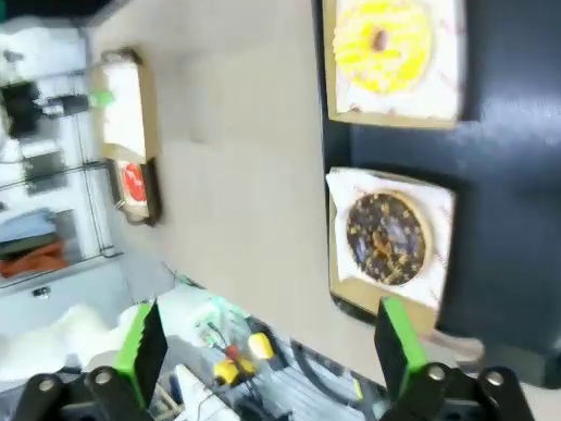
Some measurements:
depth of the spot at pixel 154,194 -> 31.0 in
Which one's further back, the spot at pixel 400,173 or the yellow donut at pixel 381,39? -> the spot at pixel 400,173
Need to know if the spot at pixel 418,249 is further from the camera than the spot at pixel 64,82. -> nope
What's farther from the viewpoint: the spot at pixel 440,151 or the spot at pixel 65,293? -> the spot at pixel 65,293
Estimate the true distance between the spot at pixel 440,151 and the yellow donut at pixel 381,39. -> 4.3 in
